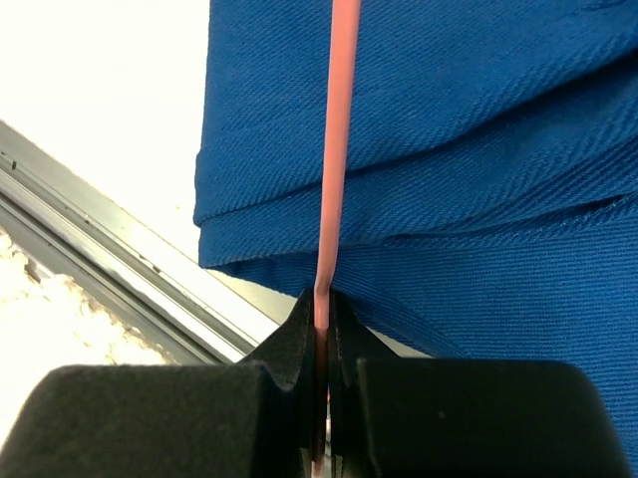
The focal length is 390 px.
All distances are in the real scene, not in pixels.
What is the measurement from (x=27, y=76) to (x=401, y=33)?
0.164 meters

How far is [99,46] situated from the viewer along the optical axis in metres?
0.163

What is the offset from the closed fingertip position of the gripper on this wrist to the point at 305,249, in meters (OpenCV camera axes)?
(-0.003, -0.021, -0.031)

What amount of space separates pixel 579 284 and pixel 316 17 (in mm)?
114

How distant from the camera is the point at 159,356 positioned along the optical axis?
0.550ft

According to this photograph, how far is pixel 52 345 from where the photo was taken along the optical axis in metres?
0.176

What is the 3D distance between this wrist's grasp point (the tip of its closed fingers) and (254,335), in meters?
0.033

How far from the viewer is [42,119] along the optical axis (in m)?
0.172

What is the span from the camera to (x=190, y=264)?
164 millimetres

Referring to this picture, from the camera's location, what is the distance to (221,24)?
0.126 meters

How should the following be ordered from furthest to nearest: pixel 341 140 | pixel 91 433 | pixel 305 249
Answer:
pixel 305 249 > pixel 341 140 > pixel 91 433

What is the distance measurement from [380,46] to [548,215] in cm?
7.2

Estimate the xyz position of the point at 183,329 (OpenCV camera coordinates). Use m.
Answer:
(-0.060, 0.038, 0.168)

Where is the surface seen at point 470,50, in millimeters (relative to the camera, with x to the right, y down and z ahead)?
(43, -56, 113)

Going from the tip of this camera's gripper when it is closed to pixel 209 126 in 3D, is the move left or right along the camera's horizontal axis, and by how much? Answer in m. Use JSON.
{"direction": "left", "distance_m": 0.036}

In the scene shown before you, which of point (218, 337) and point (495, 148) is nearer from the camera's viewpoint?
point (495, 148)

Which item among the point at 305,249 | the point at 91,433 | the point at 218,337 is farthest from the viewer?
the point at 218,337

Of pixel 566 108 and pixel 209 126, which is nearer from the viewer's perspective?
pixel 566 108

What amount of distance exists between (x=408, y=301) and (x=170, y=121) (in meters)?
0.117

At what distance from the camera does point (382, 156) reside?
4.42 inches

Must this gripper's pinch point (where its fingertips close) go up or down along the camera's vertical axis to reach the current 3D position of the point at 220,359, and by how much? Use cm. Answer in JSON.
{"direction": "down", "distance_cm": 2.7}

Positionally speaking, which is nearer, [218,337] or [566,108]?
[566,108]

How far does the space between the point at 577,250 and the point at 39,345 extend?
219 millimetres

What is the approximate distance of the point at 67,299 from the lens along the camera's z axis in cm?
17.3

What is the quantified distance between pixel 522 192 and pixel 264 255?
0.251 feet

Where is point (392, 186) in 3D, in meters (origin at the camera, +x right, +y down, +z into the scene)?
(0.020, -0.016, 0.117)

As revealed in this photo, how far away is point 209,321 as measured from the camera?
0.541 feet
